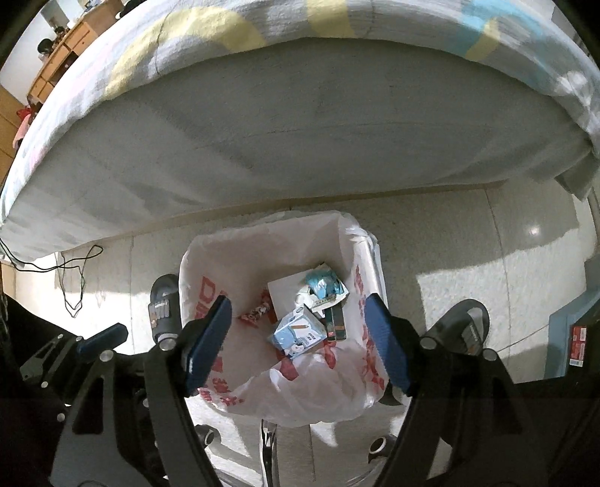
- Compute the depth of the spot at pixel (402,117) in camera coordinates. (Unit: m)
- 0.148 m
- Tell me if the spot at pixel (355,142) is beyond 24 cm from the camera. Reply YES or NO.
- NO
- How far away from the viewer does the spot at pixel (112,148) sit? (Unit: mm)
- 125 mm
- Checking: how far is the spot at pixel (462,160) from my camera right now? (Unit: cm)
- 21.0 cm
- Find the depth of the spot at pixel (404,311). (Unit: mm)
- 414 mm
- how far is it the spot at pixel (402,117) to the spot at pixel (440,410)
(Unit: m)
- 0.183 m
